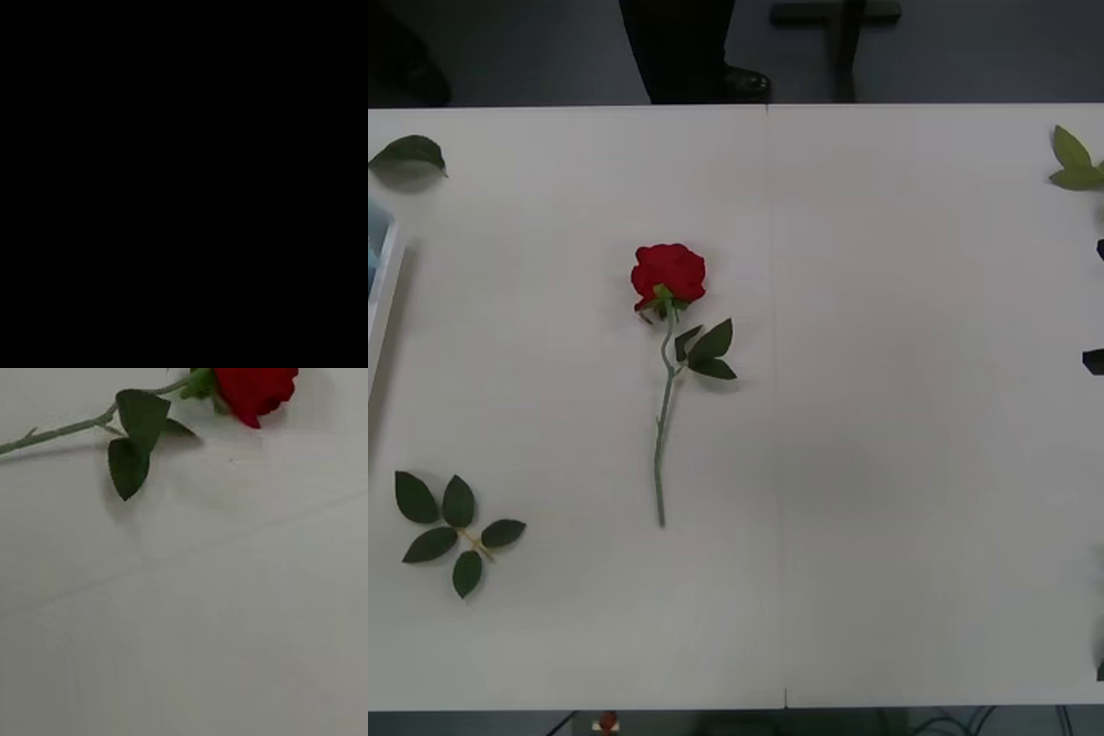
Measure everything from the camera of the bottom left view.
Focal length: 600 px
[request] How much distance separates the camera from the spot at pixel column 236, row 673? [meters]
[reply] 0.365 m
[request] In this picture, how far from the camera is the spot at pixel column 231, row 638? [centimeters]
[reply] 37.8 cm
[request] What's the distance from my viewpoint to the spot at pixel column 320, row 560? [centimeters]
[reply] 40.2 cm
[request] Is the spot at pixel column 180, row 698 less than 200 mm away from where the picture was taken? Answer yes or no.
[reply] no
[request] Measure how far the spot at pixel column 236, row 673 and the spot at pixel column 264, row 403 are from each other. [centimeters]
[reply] 20.1 cm
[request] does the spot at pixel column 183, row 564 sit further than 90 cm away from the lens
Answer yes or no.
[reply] no
